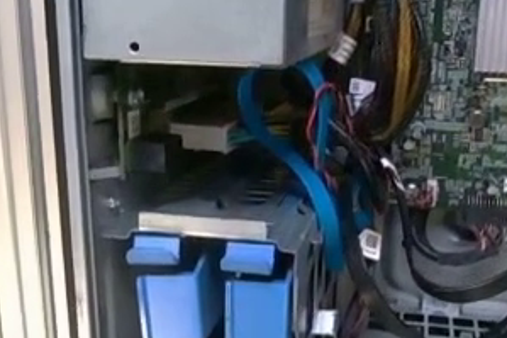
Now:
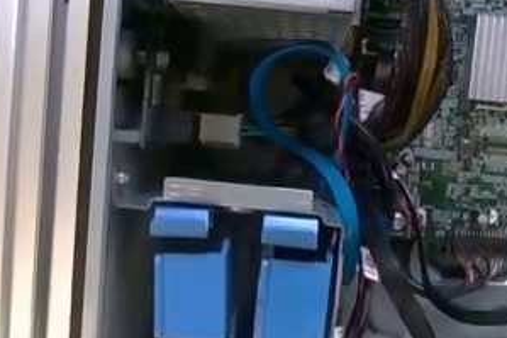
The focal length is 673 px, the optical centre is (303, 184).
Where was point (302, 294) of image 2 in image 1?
[264, 310]
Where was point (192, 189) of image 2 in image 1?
[163, 222]
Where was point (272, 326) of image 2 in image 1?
[240, 337]
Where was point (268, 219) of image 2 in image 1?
[231, 246]
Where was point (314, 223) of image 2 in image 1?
[270, 249]
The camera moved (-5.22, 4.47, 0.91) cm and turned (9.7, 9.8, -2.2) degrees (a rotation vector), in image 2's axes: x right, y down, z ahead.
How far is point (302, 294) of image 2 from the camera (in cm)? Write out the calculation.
Same point in image 1: (264, 310)
Lens distortion: small
Without the rotation = (264, 310) rotated by (-9.7, -9.8, 2.2) degrees = (134, 434)
Parallax in x = 134 − 302 = -168 px
Pixels from centre = 134 − 303 = -169 px
Depth = (focal length × move right − pixels from centre × move ahead) / parallax = (673 × (-5.22) − (-169) × 0.91) / (-168) = (-3513.06 − (-153.79)) / (-168) = -3359.27 / (-168) = 20.0 cm
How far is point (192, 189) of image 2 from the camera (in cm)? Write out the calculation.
Same point in image 1: (163, 222)
Lens distortion: small
Without the rotation = (163, 222) rotated by (-9.7, -9.8, 2.2) degrees = (28, 336)
Parallax in x = 28 − 192 = -164 px
Pixels from centre = 28 − 303 = -275 px
Depth = (focal length × move right − pixels from centre × move ahead) / parallax = (673 × (-5.22) − (-275) × 0.91) / (-164) = (-3513.06 − (-250.25)) / (-164) = -3262.81 / (-164) = 19.9 cm
